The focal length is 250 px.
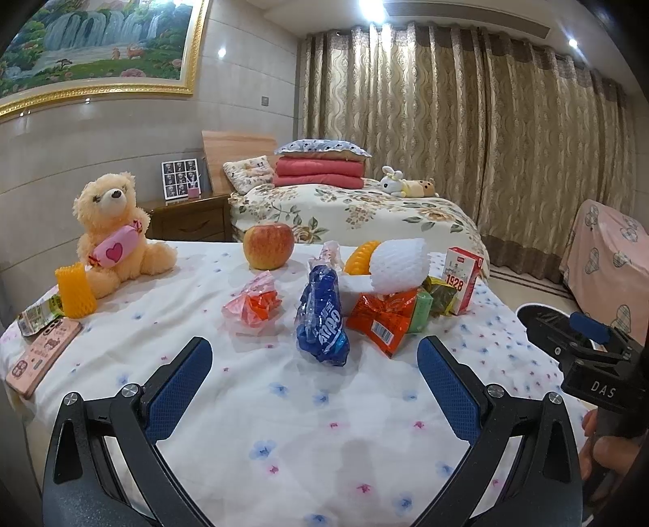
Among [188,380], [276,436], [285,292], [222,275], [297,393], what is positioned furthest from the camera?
[222,275]

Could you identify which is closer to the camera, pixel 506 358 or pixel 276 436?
pixel 276 436

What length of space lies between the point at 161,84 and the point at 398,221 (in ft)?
5.55

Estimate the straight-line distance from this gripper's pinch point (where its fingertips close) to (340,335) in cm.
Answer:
9.2

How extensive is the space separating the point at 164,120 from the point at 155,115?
0.08 m

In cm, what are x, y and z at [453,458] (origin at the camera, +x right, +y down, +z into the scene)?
(10.4, 14.1, 12.1)

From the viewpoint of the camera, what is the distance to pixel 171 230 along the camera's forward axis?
1.18m

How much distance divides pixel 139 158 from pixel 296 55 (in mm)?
2073

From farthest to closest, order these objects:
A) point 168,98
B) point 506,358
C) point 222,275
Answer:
point 168,98, point 222,275, point 506,358

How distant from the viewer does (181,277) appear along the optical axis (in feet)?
1.29

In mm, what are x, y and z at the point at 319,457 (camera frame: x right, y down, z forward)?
(5, 131, 135)

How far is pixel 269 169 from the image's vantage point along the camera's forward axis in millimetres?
1855

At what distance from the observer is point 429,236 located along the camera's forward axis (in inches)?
38.68

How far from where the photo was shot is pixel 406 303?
0.771 ft

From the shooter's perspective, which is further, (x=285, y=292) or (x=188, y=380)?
(x=285, y=292)

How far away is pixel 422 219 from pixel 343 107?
67.67 inches

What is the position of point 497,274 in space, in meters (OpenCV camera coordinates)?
(1.514, 0.059, 1.630)

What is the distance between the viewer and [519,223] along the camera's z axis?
5.124 ft

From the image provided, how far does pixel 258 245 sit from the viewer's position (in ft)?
1.38

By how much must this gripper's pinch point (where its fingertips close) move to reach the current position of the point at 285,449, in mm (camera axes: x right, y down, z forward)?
(-18, 92, 10)

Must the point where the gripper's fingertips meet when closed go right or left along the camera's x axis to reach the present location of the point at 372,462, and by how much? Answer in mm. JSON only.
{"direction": "right", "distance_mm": 42}

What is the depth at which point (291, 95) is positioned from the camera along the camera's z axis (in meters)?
2.20

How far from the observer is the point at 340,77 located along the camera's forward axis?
6.400ft

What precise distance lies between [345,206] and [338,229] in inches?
4.65

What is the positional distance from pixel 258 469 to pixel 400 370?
158 millimetres

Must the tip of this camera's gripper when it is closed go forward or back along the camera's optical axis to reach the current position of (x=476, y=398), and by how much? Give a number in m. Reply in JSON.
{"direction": "back", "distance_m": 0.070}

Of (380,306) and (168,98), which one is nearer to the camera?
(380,306)
